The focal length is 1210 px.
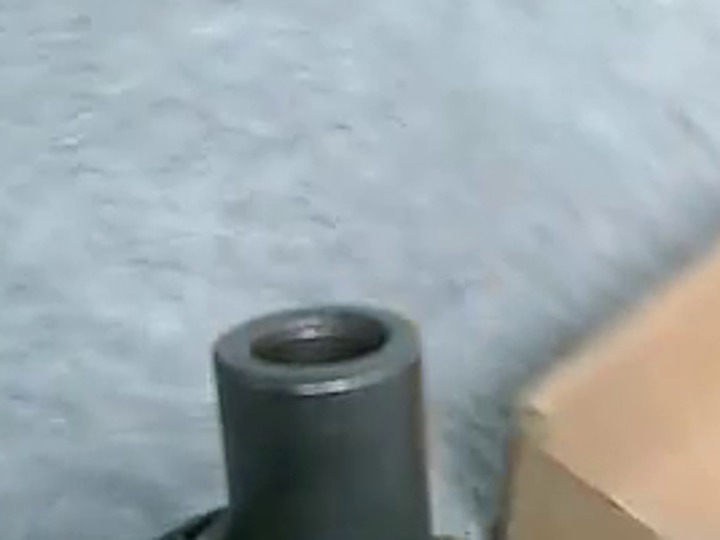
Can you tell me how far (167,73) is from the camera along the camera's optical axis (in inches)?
15.08

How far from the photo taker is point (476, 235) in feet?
1.082

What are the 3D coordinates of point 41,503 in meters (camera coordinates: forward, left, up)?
(0.263, 0.069, -0.050)

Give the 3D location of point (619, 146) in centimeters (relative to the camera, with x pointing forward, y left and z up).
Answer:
(36.0, -7.7, 3.7)

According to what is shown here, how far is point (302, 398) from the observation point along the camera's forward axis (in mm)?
97

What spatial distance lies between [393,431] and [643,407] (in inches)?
6.35

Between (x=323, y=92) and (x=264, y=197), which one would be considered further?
(x=323, y=92)

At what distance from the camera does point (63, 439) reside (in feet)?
0.905

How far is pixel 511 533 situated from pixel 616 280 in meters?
0.098

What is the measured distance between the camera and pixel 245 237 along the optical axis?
328 mm

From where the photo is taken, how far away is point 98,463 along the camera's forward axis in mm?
271

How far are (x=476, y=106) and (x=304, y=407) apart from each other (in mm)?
285

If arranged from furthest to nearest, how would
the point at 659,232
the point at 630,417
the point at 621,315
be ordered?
the point at 659,232, the point at 621,315, the point at 630,417

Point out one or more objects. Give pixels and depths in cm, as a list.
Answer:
- dark hollow sleeve [318, 455]: 9.8 cm

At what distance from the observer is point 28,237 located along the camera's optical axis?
1.073 feet

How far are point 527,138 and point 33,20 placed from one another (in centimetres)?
16.8

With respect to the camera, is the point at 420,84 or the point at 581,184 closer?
the point at 581,184

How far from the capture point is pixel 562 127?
1.201ft
